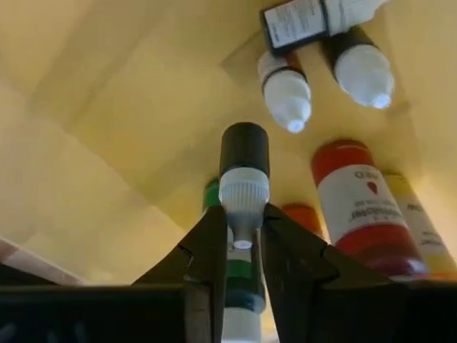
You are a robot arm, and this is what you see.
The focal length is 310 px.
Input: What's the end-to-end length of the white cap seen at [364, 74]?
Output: approx. 1.0 inches
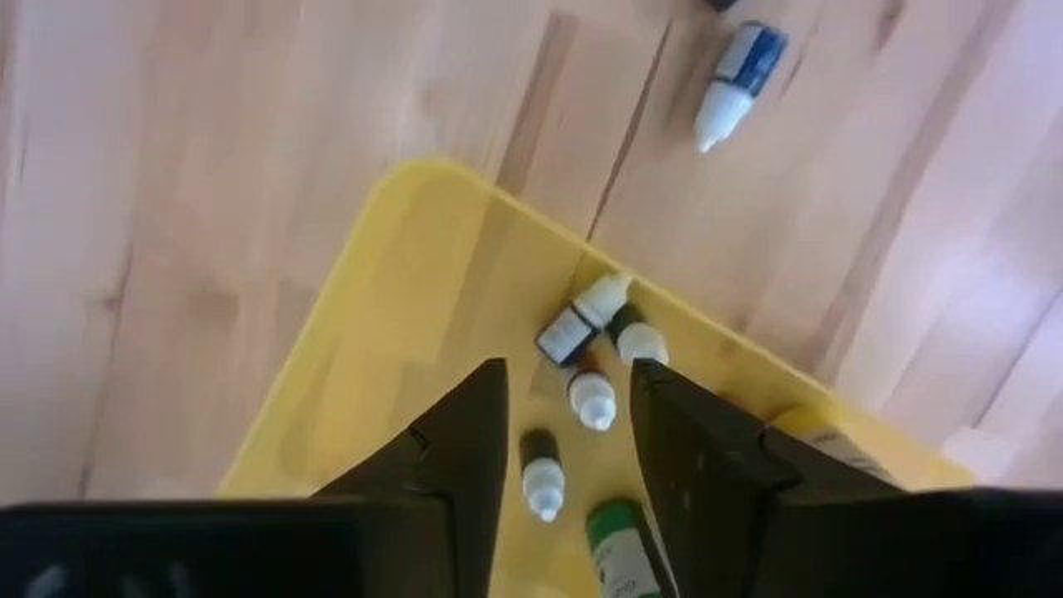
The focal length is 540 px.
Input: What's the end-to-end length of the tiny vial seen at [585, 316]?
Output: approx. 1.8 inches
